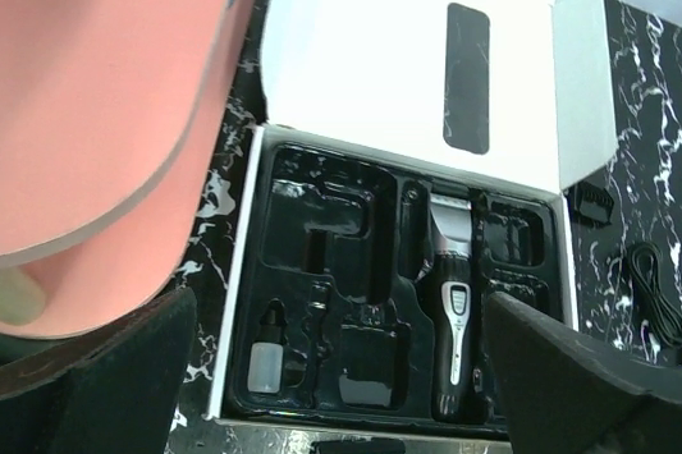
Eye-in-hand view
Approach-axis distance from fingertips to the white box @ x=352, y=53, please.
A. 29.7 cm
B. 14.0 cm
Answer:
A
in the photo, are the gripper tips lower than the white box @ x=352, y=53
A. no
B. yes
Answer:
B
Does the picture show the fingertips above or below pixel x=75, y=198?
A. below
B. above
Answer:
A
